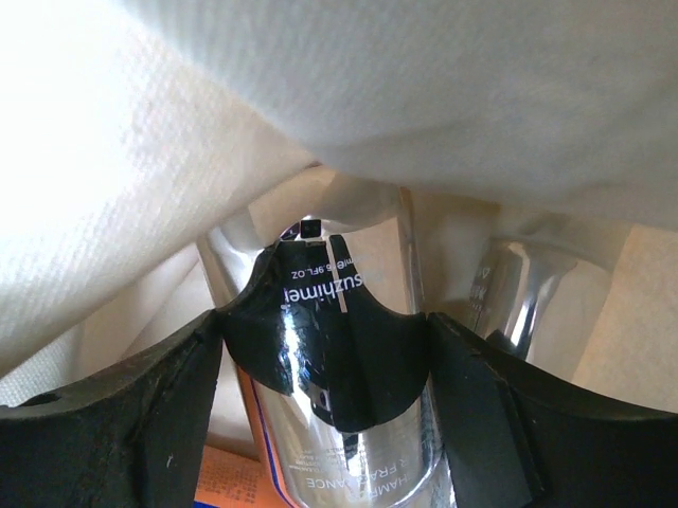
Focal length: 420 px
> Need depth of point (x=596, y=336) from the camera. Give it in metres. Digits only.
0.181
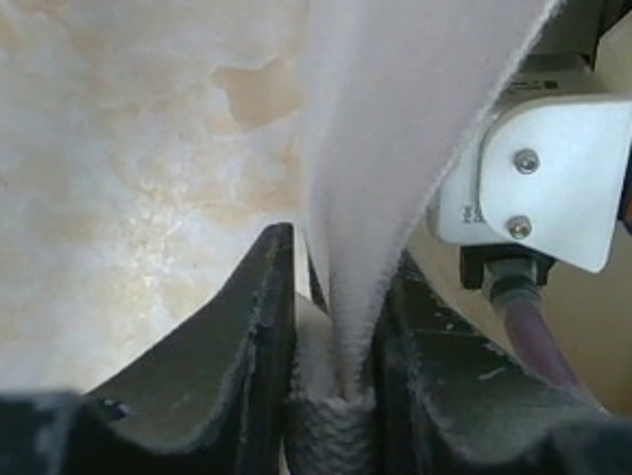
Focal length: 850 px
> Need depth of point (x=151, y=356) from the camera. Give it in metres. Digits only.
0.095
